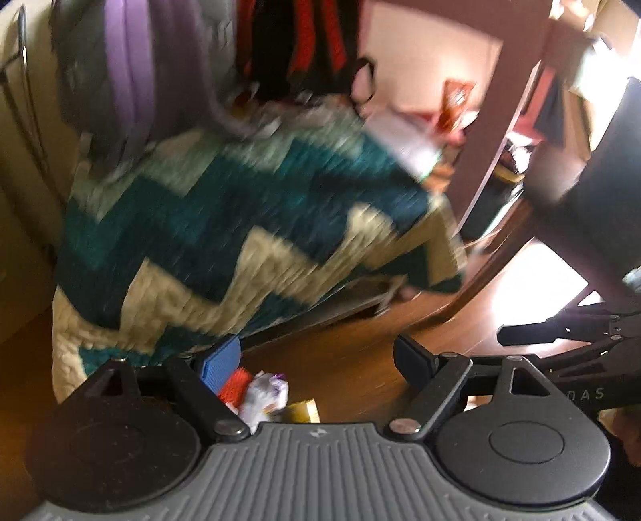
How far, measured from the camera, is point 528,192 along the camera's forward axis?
412 mm

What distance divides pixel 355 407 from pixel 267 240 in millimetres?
451

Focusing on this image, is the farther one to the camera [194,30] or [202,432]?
[194,30]

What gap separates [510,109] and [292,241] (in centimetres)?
39.5

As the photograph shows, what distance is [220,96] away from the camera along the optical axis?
1.576 feet

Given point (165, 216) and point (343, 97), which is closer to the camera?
point (165, 216)

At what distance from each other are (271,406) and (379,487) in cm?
59.4

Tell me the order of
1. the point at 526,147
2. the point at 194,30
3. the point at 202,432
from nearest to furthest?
the point at 202,432, the point at 194,30, the point at 526,147

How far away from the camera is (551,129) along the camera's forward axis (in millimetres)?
1061

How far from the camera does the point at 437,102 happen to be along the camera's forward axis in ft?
2.994

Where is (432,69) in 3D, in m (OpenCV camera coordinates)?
(0.387, -0.665, 0.790)

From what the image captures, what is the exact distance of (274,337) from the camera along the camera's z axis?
0.599 m

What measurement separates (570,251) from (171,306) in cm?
63.3

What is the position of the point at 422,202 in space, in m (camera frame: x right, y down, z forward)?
(0.166, -0.102, 0.448)

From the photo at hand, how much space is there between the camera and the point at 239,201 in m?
0.413

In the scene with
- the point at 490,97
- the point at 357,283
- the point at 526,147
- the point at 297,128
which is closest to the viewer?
the point at 490,97

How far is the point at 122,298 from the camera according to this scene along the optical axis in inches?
12.03

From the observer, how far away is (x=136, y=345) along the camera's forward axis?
371mm

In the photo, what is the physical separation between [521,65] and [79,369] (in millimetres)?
771

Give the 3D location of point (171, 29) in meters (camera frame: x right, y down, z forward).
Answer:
(-0.204, -0.334, 0.281)

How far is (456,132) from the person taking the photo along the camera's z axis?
82.6cm

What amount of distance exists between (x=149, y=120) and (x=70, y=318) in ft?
1.022

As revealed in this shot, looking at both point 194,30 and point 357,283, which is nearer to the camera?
point 194,30
